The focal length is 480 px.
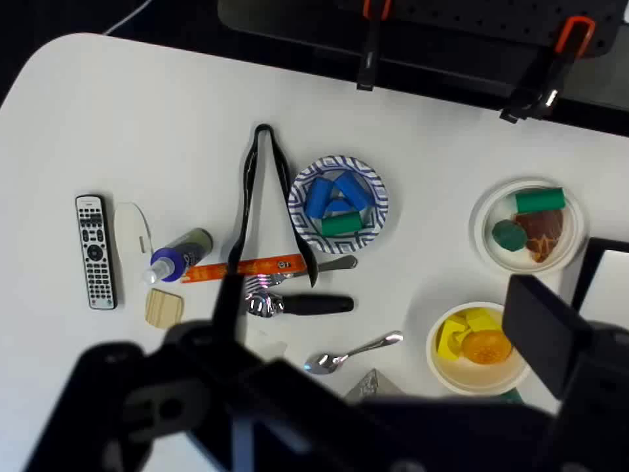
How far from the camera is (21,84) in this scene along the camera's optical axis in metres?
0.786

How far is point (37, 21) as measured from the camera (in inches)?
62.99

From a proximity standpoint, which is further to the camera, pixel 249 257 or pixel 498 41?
pixel 249 257

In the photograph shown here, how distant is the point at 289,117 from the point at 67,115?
1.251 feet

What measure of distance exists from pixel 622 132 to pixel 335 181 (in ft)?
1.352

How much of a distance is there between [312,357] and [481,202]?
14.72 inches

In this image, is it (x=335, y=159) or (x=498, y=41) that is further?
(x=335, y=159)

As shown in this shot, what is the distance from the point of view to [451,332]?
2.460 ft

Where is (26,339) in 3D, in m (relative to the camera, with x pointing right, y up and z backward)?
(-0.556, -0.200, -0.895)

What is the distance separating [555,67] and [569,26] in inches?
1.97

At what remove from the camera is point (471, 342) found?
2.453 ft

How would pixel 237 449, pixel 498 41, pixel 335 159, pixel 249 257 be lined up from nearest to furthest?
1. pixel 237 449
2. pixel 498 41
3. pixel 335 159
4. pixel 249 257

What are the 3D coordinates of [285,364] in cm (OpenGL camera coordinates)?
(-0.6, -2.6, -9.8)

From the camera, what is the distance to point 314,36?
2.262 ft

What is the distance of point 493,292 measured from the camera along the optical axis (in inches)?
30.52

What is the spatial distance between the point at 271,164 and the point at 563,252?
0.458 meters

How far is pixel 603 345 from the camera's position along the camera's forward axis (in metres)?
0.117

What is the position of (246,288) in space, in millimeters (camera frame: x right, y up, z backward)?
(-117, -89, -813)

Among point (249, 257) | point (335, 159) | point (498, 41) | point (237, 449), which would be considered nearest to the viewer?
point (237, 449)

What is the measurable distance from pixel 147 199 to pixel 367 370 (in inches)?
18.73

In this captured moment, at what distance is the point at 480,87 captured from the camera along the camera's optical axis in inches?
27.54

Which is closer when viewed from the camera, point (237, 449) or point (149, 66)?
point (237, 449)

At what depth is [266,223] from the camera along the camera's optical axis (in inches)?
31.47
